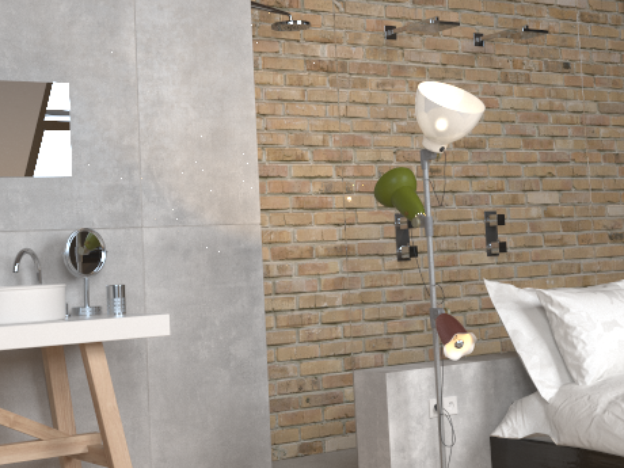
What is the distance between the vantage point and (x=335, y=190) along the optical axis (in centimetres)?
606

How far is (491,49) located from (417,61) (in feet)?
1.44

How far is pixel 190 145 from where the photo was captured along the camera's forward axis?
5132mm

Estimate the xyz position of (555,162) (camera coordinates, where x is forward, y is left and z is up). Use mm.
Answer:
(5469, -1109, 328)

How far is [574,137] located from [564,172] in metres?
0.18

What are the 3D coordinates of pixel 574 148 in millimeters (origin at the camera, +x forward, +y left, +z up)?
(5543, -1212, 395)

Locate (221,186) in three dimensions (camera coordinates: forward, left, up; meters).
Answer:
(5.21, 0.39, 0.21)

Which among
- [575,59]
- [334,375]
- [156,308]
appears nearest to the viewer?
[156,308]

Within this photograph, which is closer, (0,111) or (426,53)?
(0,111)

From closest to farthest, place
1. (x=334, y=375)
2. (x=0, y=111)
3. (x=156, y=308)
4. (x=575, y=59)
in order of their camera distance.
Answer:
1. (x=0, y=111)
2. (x=156, y=308)
3. (x=575, y=59)
4. (x=334, y=375)

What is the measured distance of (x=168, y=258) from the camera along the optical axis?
505cm

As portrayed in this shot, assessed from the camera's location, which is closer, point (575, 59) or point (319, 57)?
point (575, 59)

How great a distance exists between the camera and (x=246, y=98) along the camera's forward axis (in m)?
5.30

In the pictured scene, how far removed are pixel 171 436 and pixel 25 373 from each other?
0.69 metres

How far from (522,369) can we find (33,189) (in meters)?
2.11

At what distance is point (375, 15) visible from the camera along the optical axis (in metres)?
4.92

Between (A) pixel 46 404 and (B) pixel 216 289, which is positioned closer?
(A) pixel 46 404

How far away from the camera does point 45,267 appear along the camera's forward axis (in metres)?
4.74

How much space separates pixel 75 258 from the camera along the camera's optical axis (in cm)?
469

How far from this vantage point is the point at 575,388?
4604 millimetres

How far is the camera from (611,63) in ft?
18.8

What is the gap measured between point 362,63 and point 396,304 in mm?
991

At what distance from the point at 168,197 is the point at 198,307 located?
481mm
